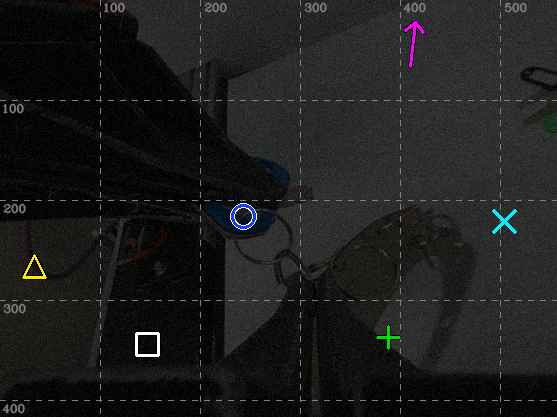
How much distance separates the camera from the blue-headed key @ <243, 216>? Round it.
The camera is 6 inches from the blue-headed key @ <243, 216>.
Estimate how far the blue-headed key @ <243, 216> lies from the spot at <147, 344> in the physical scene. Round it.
~14 inches
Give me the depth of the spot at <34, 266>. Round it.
About 24 inches from the camera.
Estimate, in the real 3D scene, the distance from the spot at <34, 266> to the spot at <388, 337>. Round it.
I get 18 inches.
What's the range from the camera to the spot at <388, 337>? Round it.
That's 14 inches.
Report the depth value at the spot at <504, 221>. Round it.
15 inches.
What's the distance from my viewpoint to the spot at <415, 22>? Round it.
Roughly 24 inches.
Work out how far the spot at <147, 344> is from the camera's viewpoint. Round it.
I'd say 18 inches.
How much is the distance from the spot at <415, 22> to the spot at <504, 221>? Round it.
Roughly 13 inches in a straight line.
